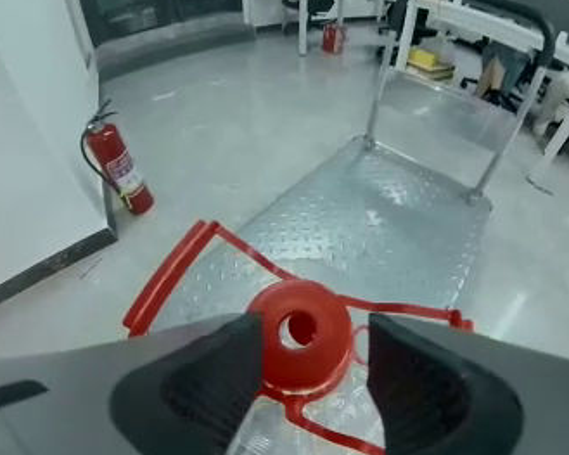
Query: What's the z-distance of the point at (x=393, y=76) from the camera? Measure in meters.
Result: 0.729 m.
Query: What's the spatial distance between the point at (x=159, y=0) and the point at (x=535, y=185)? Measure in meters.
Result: 3.664 m.
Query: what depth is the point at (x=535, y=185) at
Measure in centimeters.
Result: 107.6 cm.
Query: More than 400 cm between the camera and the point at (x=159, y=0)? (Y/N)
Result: N.
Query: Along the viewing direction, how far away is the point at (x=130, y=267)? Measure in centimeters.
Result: 93.9 cm.
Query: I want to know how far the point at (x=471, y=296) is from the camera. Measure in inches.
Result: 31.1 in.
